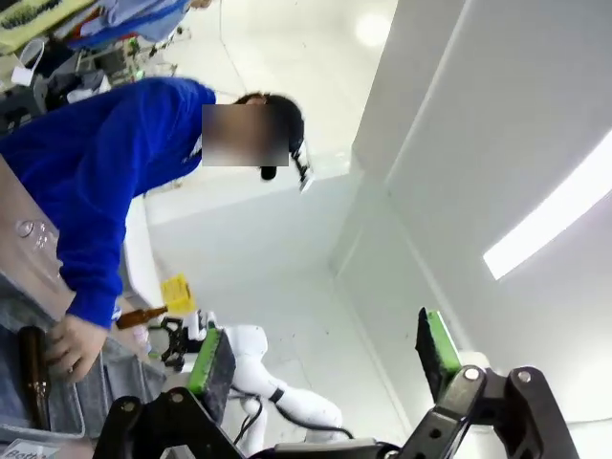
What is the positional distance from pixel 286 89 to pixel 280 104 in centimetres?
319.8

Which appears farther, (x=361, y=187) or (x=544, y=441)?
(x=361, y=187)

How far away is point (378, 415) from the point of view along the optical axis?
11.283 feet

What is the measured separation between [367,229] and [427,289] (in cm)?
80.2

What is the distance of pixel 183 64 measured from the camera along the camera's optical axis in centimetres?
389.8

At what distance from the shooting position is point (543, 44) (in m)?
1.008

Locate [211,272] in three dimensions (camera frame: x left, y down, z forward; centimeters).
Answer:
(96.9, 37.8, 342.1)

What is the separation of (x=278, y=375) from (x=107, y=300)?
3.401 m

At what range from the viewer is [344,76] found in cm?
393.8

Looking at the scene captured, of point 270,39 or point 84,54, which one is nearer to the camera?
point 84,54

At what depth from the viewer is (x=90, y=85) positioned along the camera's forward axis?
5.592 ft

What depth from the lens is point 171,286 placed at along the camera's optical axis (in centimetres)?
256.0

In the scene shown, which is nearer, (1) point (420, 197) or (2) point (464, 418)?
(2) point (464, 418)

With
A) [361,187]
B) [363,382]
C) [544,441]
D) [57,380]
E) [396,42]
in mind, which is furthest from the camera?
[363,382]

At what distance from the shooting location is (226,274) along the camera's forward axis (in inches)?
139.90

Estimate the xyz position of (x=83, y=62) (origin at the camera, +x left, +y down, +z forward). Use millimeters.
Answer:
(2663, -2050, 3158)

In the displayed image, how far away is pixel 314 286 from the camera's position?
159.58 inches

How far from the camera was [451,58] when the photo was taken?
150.6 centimetres

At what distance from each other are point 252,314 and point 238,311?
170 mm

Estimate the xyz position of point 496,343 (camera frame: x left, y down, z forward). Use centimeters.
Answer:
(-120.1, 69.1, 190.0)

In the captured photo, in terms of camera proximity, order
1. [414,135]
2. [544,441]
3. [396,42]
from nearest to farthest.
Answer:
[544,441]
[396,42]
[414,135]

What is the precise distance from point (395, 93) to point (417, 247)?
107.9cm

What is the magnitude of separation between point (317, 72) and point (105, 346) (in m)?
3.992
